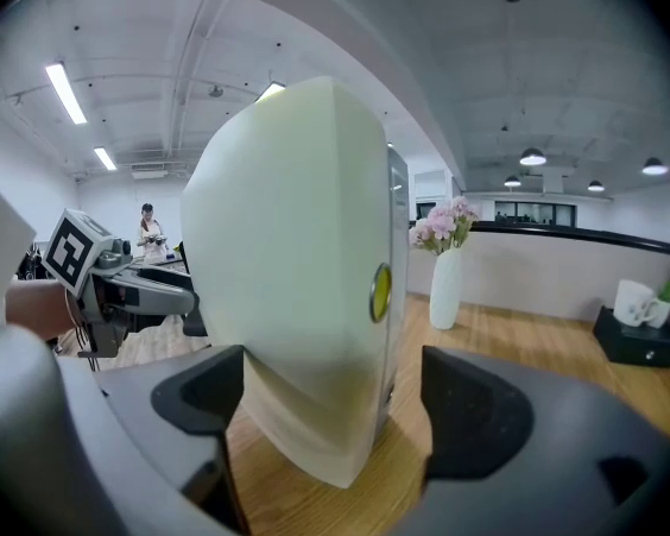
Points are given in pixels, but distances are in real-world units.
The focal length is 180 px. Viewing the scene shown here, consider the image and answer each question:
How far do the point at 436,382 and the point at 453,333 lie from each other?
1.372 ft

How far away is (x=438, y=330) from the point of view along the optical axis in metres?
0.40

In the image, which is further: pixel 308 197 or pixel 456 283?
pixel 456 283

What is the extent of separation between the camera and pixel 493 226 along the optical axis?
1.411 ft

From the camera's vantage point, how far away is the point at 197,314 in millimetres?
1163

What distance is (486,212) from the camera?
453.6 centimetres

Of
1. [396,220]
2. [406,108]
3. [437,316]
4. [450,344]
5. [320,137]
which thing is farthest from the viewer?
[406,108]

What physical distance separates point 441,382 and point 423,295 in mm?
612

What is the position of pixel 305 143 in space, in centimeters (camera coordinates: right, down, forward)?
(-0.9, -3.9, 4.8)

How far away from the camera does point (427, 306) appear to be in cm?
53.1

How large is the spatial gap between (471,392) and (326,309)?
0.186ft

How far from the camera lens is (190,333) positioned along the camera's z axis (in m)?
1.00

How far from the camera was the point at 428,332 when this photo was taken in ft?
1.34

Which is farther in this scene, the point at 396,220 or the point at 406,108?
the point at 406,108

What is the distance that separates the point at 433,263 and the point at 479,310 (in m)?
0.21

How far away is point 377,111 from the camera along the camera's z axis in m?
3.22

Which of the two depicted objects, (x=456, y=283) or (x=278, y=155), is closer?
(x=278, y=155)

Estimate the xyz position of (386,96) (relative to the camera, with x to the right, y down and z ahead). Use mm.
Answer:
(1087, -3477, 2702)

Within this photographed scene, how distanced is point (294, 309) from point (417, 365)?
350 millimetres

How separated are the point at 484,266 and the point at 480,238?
8.8cm

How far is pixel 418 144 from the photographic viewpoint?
3.79m

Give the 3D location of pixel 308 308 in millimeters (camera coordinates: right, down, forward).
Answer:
(-9, 14, 60)

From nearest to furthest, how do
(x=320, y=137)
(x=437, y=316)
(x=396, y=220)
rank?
(x=320, y=137) < (x=396, y=220) < (x=437, y=316)
